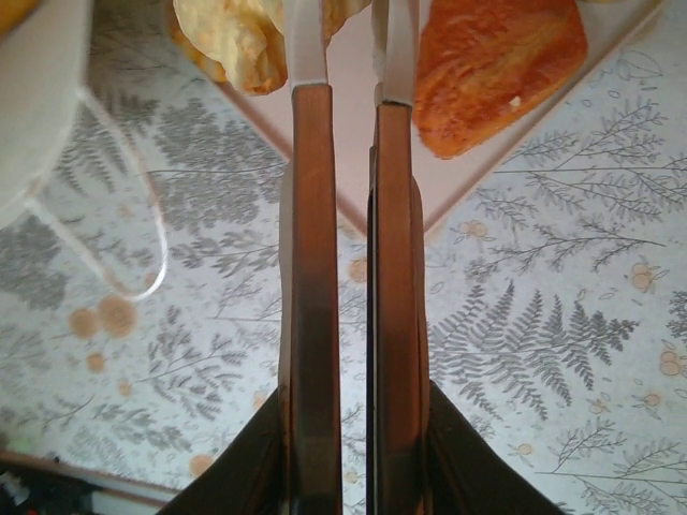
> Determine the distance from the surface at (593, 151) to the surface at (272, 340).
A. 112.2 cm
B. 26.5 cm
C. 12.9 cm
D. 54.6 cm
B
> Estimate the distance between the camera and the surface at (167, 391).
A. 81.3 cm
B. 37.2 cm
B
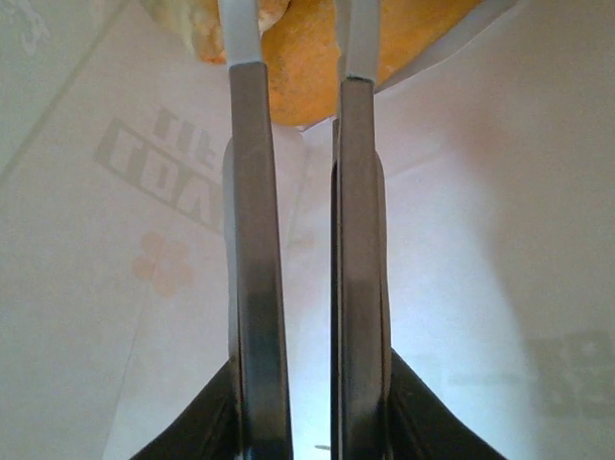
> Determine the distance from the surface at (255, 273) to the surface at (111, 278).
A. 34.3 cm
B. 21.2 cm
B
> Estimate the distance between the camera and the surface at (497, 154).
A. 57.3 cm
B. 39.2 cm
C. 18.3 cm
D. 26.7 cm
C
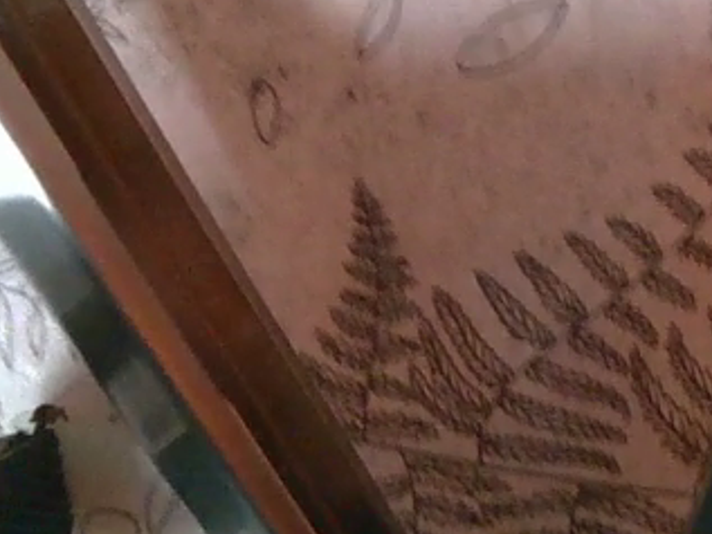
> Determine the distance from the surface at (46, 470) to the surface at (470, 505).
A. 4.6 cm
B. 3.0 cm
A
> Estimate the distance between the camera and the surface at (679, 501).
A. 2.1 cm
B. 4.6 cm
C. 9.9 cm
C
